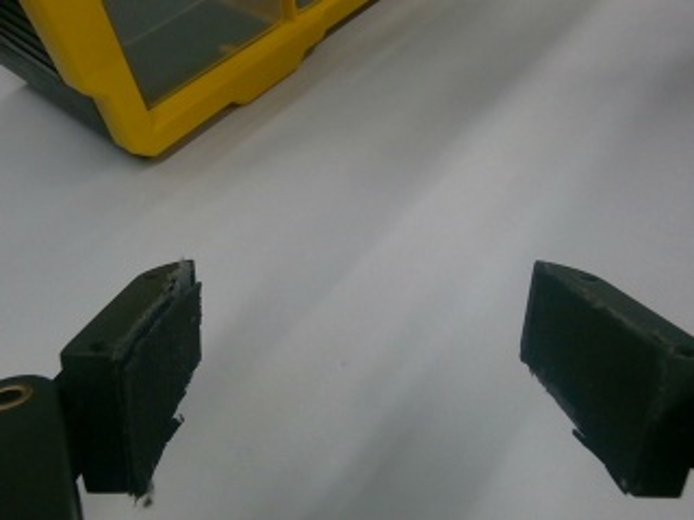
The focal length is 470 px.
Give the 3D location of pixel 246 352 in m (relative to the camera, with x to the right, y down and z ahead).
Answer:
(-0.043, 0.039, 0.198)

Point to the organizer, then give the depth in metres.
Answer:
[133,66], 0.221 metres

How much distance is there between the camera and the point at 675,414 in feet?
0.234

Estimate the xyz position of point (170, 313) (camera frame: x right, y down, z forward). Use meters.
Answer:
(-0.030, 0.009, 0.079)

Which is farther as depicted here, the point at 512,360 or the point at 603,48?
the point at 603,48

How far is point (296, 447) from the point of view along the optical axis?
17.6 cm

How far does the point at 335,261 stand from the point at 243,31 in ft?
0.510

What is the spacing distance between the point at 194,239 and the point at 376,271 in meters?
0.092

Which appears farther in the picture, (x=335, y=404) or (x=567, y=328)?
(x=335, y=404)

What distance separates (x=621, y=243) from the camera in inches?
8.92

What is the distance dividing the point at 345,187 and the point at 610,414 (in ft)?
0.617

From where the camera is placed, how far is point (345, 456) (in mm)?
174

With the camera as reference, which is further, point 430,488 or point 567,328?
point 430,488

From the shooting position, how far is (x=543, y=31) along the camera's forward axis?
331mm

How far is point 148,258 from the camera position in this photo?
22.6 cm

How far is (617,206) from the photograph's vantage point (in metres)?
0.239

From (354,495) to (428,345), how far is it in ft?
0.215

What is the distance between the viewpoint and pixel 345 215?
0.787 ft
